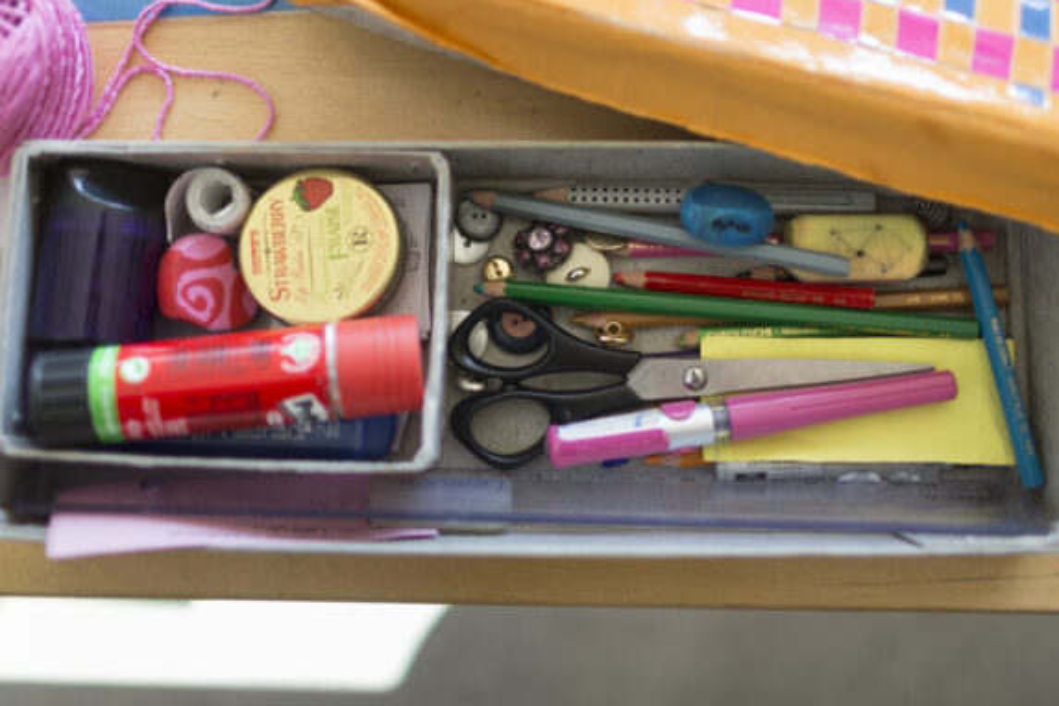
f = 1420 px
width across the red glue stick @ (228, 381) = 2.9 cm
the scissors @ (616, 377) depth (from camera) = 48.2 cm
the green pencil @ (732, 309) length estimate = 17.1 cm
depth reading for the red glue stick @ (228, 381) = 43.9 cm
object width the green pencil @ (732, 309) = 0.6 cm
